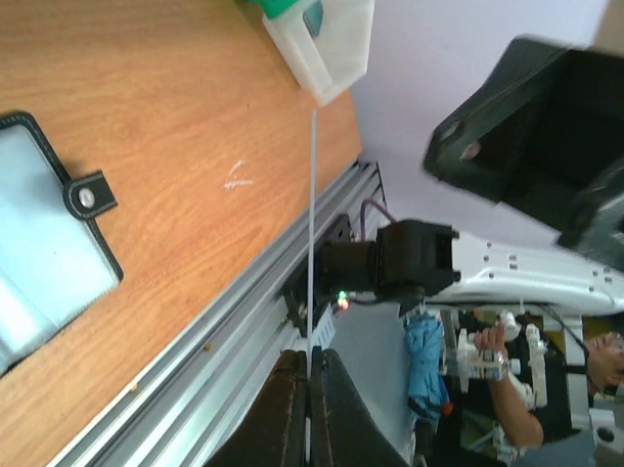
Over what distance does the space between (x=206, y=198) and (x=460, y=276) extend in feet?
0.849

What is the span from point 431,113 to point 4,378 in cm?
65.3

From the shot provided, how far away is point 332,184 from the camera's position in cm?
56.8

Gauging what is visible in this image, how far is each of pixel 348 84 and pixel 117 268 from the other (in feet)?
1.125

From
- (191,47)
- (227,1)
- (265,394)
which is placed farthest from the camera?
(227,1)

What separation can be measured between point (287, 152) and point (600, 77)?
1.085ft

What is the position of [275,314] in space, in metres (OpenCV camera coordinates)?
(-0.036, 0.080, 0.398)

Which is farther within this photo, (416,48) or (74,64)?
(416,48)

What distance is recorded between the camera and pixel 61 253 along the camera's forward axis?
19.8cm

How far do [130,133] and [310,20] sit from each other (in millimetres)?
345

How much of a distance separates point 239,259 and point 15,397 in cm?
19.1

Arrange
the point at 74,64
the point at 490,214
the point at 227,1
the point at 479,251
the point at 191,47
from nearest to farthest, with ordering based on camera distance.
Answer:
1. the point at 74,64
2. the point at 191,47
3. the point at 227,1
4. the point at 479,251
5. the point at 490,214

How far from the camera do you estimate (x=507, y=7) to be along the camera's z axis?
1.859ft

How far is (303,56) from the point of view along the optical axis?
41.5 cm

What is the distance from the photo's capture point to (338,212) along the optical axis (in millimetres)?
566

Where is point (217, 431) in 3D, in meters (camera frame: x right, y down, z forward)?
(-0.074, 0.155, 0.312)

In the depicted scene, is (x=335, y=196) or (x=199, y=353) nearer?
(x=199, y=353)

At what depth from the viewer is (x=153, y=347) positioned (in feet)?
0.861

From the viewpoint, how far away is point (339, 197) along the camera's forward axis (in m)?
0.583

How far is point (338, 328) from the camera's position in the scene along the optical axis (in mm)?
527

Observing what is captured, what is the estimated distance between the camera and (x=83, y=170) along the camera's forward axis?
22.4 cm

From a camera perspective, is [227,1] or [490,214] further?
[490,214]

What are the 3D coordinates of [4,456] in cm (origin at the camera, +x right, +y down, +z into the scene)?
(-14.2, 10.3, 18.3)
